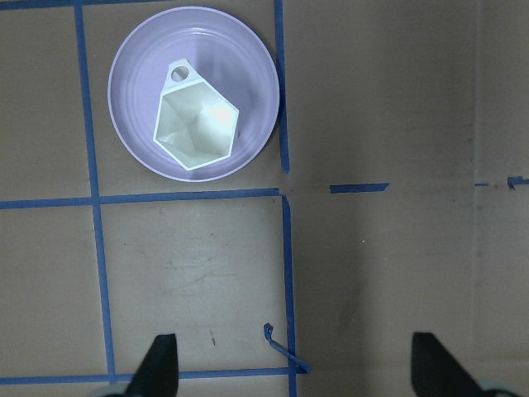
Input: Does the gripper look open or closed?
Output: The gripper looks open, with a wide gap between its two dark fingers.
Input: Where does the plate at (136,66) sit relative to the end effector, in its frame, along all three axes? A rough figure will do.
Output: 17cm to the left, then 18cm up, then 31cm forward
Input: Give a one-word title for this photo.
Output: Workspace
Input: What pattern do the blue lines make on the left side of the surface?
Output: They cross to form a grid of boxes.
